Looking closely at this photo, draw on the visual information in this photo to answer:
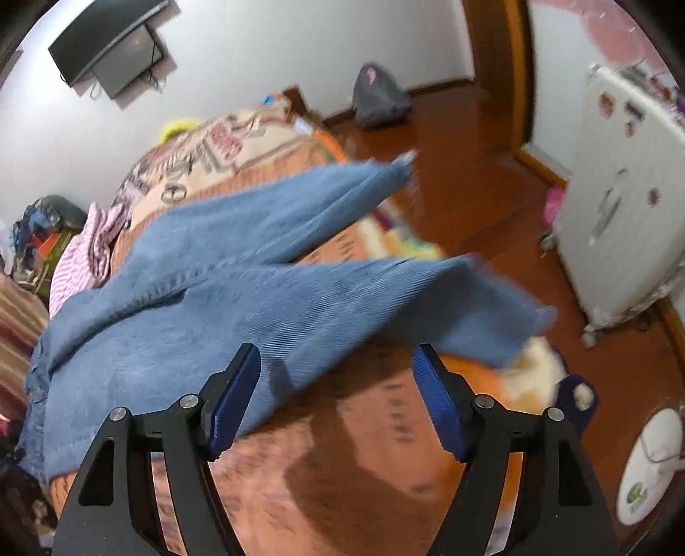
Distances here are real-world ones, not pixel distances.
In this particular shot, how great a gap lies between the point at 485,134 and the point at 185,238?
1.466 meters

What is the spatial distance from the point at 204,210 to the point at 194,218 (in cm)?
1.7

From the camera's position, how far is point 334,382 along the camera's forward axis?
0.153 meters

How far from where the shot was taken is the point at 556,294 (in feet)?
1.891

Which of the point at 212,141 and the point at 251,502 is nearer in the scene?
the point at 251,502

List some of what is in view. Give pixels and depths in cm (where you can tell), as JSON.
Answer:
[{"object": "grey backpack", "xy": [378, 98], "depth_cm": 121.0}, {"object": "white cabinet", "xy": [621, 206]}]

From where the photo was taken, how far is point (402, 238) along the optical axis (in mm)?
282

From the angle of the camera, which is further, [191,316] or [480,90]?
[480,90]

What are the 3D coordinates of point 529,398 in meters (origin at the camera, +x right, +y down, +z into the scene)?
(0.151, 0.089, 0.148)

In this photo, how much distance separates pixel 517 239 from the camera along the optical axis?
716mm

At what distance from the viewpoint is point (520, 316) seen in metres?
0.123

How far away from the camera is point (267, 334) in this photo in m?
0.154

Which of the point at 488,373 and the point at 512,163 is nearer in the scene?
the point at 488,373

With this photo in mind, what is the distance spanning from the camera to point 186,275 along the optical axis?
0.223 m

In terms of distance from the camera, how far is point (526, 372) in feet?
0.530

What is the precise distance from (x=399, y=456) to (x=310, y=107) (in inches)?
70.65

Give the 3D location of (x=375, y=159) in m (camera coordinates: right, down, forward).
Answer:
(0.202, -0.601, 1.173)

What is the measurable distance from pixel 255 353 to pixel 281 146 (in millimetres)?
400
